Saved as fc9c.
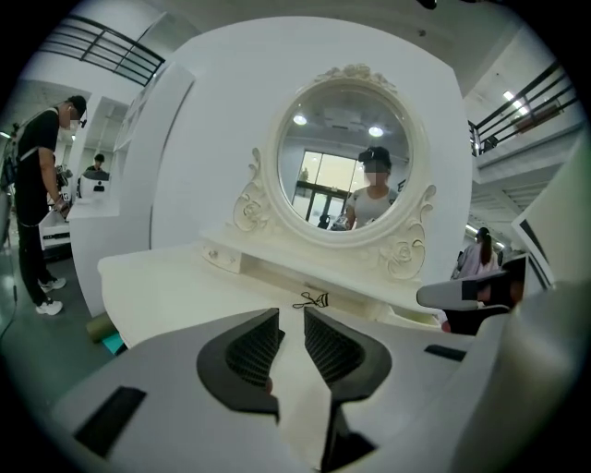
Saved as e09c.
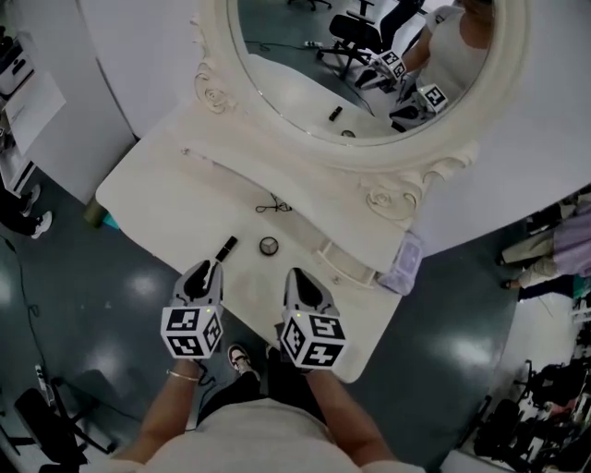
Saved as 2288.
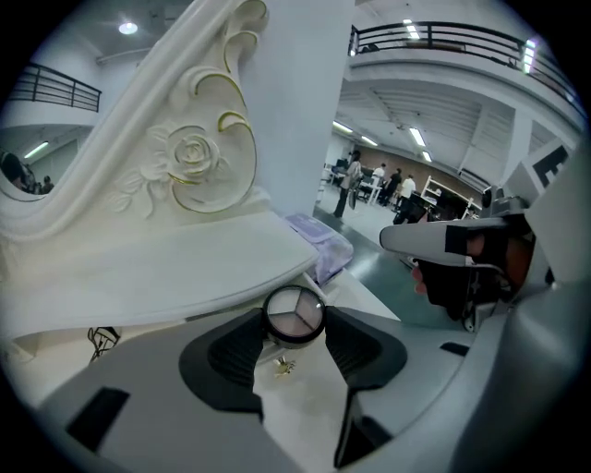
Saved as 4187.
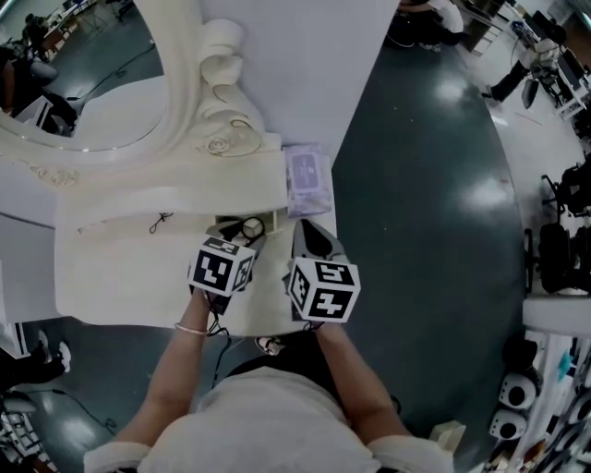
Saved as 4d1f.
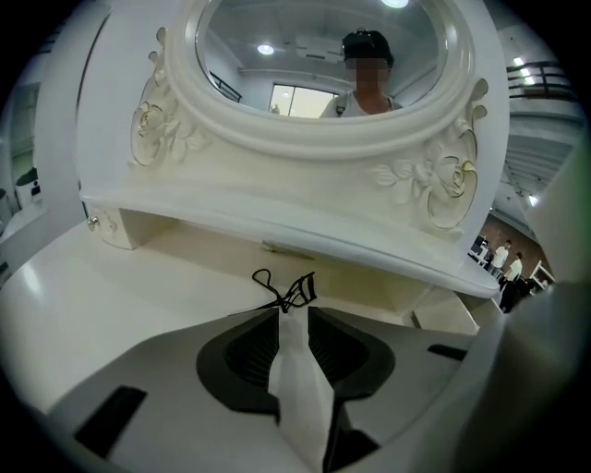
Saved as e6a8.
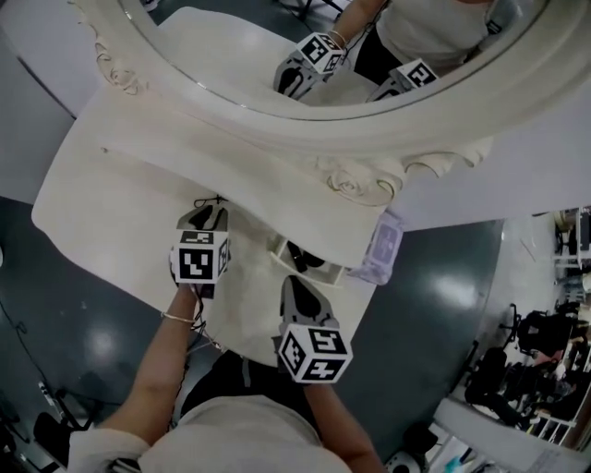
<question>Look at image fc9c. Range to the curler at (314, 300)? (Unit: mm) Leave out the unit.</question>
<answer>360</answer>
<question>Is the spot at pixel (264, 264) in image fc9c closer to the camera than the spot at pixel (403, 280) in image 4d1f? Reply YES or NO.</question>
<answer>NO.</answer>
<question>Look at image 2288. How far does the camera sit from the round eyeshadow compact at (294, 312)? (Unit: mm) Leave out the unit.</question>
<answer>95</answer>
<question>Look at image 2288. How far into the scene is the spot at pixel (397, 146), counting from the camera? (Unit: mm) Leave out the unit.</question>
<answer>3424</answer>
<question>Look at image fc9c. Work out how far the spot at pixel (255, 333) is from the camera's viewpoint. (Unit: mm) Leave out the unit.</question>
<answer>73</answer>
